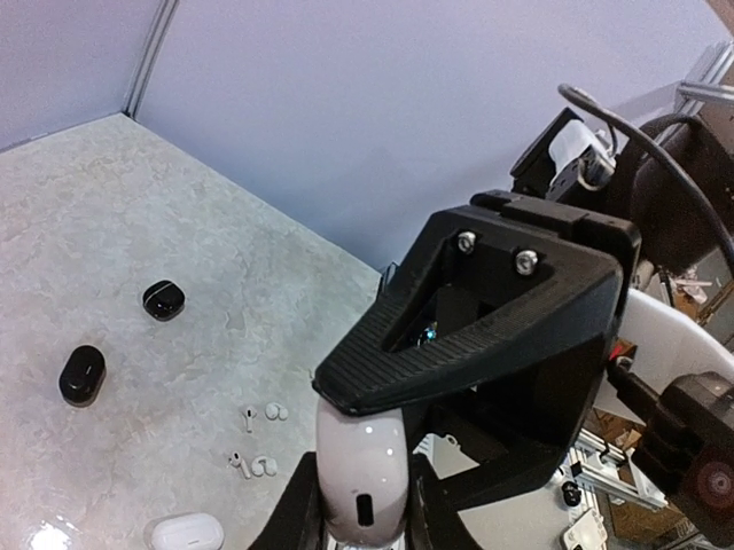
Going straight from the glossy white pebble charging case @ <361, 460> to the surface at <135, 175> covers 0.699m.
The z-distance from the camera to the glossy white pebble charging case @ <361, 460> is 0.072m.
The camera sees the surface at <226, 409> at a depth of 0.402m.
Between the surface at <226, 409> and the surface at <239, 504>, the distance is 0.112m.
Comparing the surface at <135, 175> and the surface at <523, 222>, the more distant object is the surface at <135, 175>.
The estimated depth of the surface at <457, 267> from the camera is 0.116m.
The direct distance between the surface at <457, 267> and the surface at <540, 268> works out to 0.027m.
